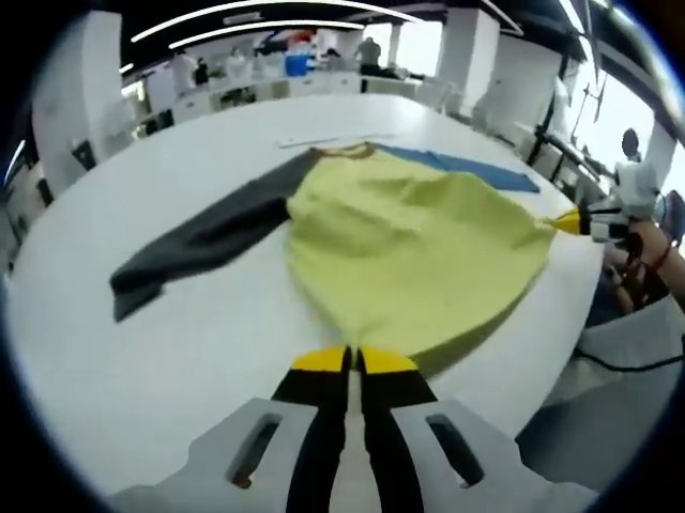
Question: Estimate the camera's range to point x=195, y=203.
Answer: 290 millimetres.

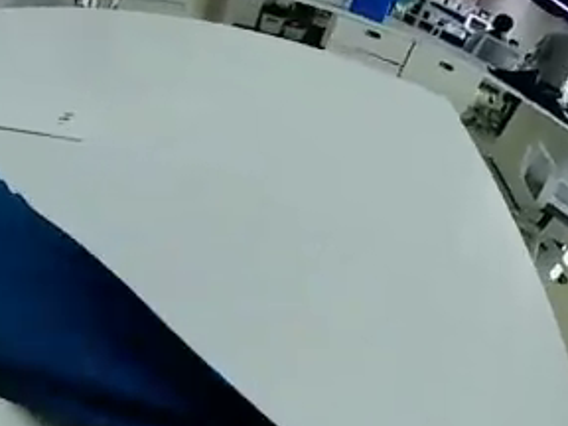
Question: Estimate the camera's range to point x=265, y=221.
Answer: 298 millimetres.

